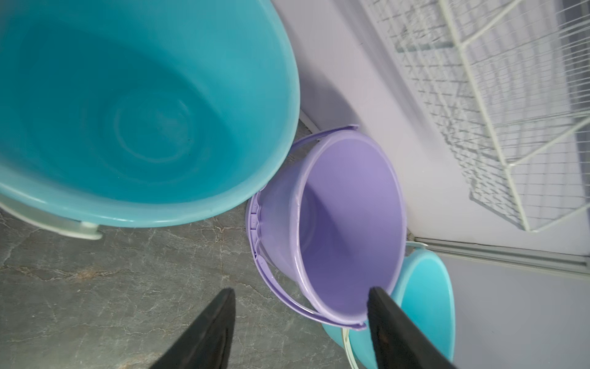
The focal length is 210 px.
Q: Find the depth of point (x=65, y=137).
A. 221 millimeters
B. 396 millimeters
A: A
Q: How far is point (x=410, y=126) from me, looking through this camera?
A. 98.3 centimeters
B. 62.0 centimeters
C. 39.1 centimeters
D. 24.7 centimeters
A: C
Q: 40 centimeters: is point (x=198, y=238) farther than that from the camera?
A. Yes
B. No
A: B
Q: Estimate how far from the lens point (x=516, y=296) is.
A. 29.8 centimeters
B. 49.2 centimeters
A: B
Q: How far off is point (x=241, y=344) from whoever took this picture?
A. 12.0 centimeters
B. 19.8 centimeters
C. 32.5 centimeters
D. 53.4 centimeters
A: C
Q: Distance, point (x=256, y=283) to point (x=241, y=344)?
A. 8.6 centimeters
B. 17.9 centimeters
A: A
